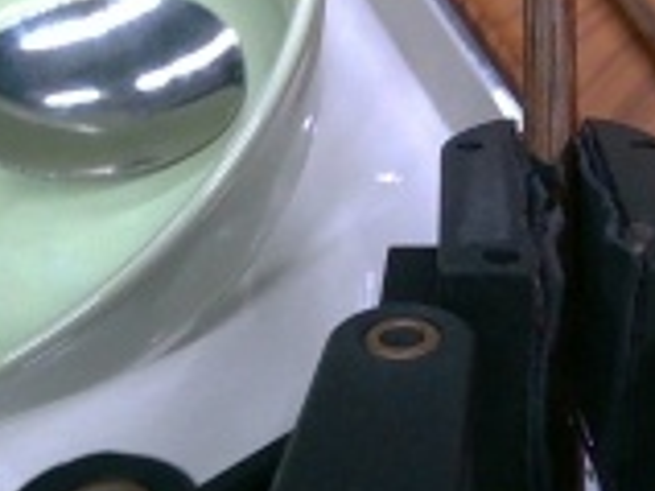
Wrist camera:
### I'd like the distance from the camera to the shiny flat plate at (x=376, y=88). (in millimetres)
Roughly 173 millimetres from the viewpoint.

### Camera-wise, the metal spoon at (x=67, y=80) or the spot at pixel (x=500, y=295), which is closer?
Going with the spot at pixel (x=500, y=295).

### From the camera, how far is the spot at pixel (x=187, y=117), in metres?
Approximately 0.159 metres.

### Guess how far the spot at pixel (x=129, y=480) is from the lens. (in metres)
About 0.065 metres.

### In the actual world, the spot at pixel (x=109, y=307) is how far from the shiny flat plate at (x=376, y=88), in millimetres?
About 88 millimetres apart.

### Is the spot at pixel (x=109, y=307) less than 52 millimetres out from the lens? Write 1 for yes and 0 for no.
0

